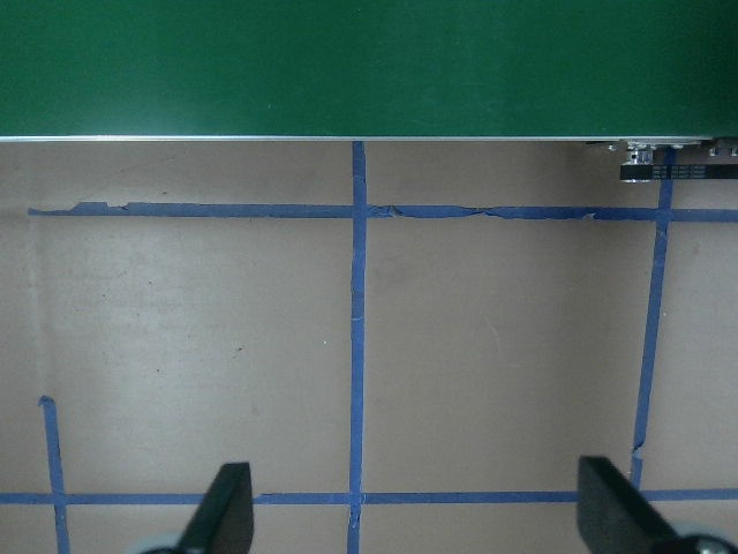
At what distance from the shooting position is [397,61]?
12.75 inches

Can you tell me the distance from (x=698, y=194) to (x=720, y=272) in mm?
67

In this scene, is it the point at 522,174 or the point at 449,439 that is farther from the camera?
the point at 449,439

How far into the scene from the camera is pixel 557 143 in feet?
1.323

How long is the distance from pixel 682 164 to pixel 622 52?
3.52 inches

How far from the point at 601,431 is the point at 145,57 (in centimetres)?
43.6

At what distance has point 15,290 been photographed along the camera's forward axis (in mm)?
409

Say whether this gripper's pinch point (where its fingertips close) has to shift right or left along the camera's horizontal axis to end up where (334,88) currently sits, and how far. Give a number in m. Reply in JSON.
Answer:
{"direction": "left", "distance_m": 0.036}

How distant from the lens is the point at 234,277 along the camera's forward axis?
1.355 ft

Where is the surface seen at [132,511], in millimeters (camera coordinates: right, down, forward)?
(-204, 199, 444)

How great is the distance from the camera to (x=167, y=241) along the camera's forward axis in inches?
16.00

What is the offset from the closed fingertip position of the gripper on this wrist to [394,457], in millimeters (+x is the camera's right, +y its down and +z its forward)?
(5, 93, 283)

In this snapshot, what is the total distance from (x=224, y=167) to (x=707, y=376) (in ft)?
1.388

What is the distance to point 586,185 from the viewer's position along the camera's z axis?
0.409m

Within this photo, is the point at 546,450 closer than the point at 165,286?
No

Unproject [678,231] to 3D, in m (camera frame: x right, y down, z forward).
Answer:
(0.238, -0.033, 0.418)

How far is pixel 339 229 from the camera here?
1.342 ft

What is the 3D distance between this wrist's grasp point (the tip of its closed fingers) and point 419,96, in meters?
0.238

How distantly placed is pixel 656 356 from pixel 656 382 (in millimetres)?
23

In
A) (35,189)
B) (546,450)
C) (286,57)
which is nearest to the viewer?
(286,57)

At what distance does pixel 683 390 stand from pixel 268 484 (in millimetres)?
353

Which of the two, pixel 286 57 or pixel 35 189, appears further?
pixel 35 189

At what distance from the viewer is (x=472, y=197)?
409mm

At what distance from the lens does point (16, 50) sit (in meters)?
0.316

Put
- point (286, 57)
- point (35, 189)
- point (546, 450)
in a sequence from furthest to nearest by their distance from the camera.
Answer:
point (546, 450)
point (35, 189)
point (286, 57)

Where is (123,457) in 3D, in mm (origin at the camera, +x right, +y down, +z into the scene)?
(-206, 151, 435)

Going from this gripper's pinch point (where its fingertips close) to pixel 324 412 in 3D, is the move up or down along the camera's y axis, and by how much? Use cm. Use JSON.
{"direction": "down", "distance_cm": 5.3}
